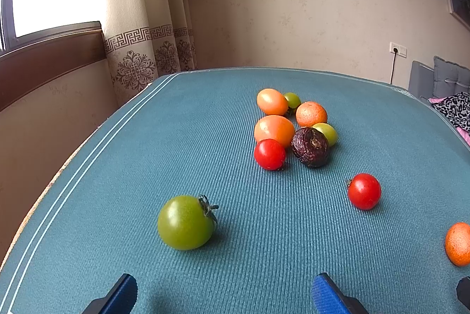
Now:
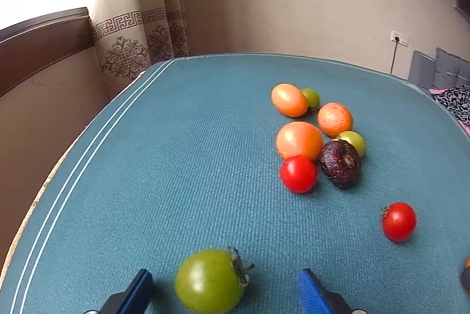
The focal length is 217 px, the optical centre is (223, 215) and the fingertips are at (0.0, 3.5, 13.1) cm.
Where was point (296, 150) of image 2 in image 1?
[268, 136]
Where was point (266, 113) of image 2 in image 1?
[252, 113]
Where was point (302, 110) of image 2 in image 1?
[282, 110]
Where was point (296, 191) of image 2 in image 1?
[267, 167]
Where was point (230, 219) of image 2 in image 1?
[210, 189]
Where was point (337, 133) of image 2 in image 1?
[310, 125]
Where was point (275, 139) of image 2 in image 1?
[254, 130]
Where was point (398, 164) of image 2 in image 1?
[371, 152]
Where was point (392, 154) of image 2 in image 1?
[366, 144]
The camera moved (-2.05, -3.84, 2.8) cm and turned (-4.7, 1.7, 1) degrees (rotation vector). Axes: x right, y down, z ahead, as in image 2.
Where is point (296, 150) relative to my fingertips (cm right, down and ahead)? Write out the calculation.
Match in image 1: (268, 136)
Lens distortion: small
With the camera's turn undone = (268, 136) rotated by (4.7, -1.7, -1) degrees = (261, 115)
Parallax in x = 261 - 296 = -35 px
Pixels from centre = 261 - 223 = 38 px
Depth = (focal length * move right - pixels from centre * move ahead) / parallax = (217 * (-2.05) - 38 * 2.8) / (-35) = (-444.85 - 106.4) / (-35) = -551.25 / (-35) = 15.8 cm
Right of the camera: about 5.7 cm
Down from the camera: about -5.0 cm
Offset = (right, down, depth) - fingertips = (5.7, -5.0, 15.8) - (0.0, 3.5, 13.1) = (5.7, -8.5, 2.7) cm
Between the fingers? no
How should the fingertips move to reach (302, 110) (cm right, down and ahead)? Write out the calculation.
Match in image 1: (282, 110)
Lens distortion: too large to triangulate
Depth by eye: about 20.0 cm
Right of the camera: about 8.4 cm
Down from the camera: about -11.1 cm
Offset = (right, down, depth) - fingertips = (8.4, -11.1, 20.0) - (0.0, 3.5, 13.1) = (8.4, -14.6, 6.9) cm
Between the fingers? no
